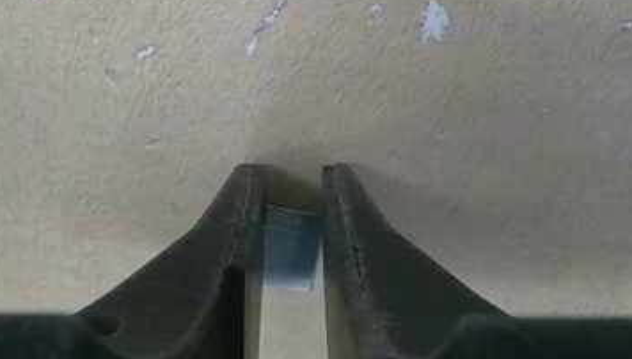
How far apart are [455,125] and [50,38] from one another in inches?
3.06

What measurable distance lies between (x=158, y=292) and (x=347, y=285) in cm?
2.1

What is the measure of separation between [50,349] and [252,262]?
0.238ft

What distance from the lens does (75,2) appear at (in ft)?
0.451

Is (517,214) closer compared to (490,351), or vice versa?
(490,351)

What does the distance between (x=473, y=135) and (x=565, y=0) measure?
0.030 m

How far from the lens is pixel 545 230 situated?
158 millimetres

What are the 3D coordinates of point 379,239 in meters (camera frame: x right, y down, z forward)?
(0.008, 0.008, 0.104)

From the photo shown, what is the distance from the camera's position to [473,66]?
5.59 inches

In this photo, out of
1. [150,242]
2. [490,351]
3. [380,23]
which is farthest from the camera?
[150,242]

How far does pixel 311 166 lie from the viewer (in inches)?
5.99

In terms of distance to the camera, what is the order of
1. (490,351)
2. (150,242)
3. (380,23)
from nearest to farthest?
(490,351) → (380,23) → (150,242)

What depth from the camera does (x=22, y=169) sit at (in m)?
0.153

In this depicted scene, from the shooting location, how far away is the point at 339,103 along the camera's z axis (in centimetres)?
14.6

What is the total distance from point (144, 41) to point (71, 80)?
17mm

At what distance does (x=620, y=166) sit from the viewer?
151 millimetres

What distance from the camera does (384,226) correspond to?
0.111m

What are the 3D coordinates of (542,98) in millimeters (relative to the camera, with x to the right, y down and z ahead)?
(42, -15, 145)

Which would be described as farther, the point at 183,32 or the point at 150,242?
the point at 150,242

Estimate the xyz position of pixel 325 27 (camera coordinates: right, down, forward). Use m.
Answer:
(0.002, -0.028, 0.139)

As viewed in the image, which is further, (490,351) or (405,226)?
(405,226)

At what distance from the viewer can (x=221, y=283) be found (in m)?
0.089

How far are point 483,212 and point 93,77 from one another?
81mm
